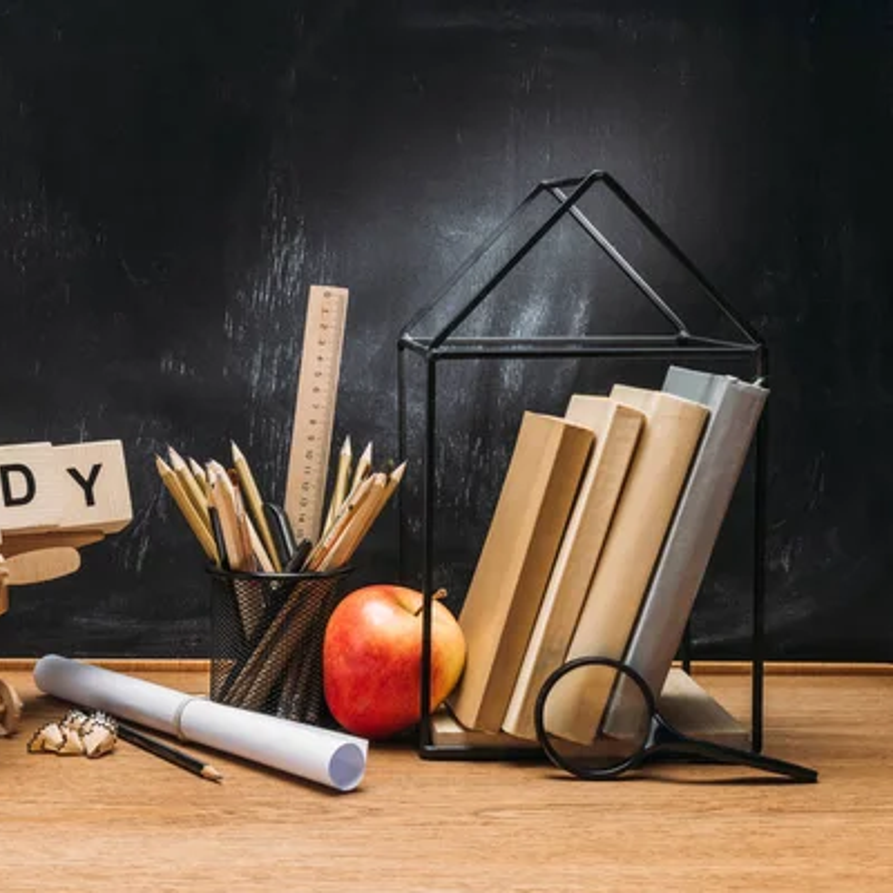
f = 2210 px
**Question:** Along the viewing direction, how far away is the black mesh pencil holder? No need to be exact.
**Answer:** It's roughly 1.2 m from the lens.

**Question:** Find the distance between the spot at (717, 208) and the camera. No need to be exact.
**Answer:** Maybe 1.4 m.

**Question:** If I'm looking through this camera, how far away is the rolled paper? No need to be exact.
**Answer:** 1.2 m, roughly.

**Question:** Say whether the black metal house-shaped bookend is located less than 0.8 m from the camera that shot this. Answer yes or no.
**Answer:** no

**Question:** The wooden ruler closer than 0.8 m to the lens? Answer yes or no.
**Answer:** no

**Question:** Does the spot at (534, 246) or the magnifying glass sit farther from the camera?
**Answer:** Looks like the spot at (534, 246).

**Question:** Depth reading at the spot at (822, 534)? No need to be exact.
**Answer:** I'd estimate 1.4 m.

